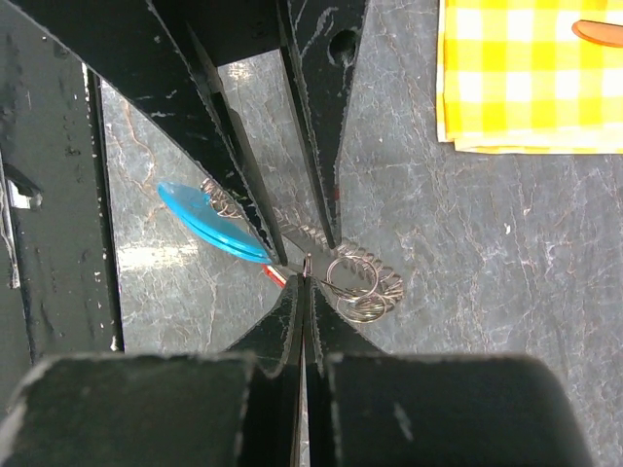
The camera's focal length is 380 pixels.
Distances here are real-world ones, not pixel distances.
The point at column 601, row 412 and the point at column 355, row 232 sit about 0.363 m from each other.
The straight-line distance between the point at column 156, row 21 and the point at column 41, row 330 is 0.301 m.
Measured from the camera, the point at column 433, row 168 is 0.337 m away.
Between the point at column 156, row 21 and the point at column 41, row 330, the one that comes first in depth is the point at column 156, row 21.
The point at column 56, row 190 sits 0.278 m from the camera.
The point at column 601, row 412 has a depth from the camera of 0.424 m.
